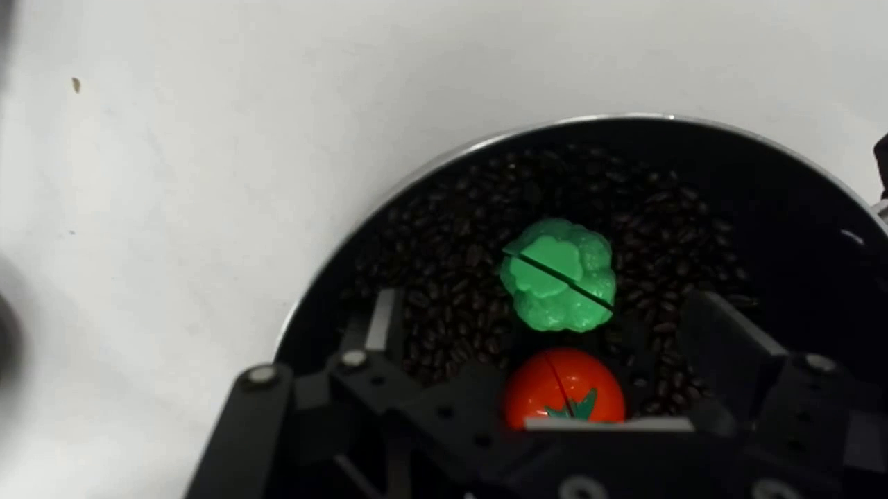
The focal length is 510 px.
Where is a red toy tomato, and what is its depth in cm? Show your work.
Position in the image: (562, 385)
Edge pixels: (506, 390), (617, 383)
Span in the image = sqrt((617 - 506)**2 + (390 - 383)**2) = 111 px
True span ~ 5.5 cm
Depth = focal length * true span / span in the image = 510 * 5.5 / 111 = 25.3 cm
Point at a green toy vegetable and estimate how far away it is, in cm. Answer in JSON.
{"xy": [556, 243], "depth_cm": 20.8}
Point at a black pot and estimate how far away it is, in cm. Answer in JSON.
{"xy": [809, 231], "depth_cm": 19.6}
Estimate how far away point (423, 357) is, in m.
0.276
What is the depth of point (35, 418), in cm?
28.5
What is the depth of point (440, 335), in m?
0.273
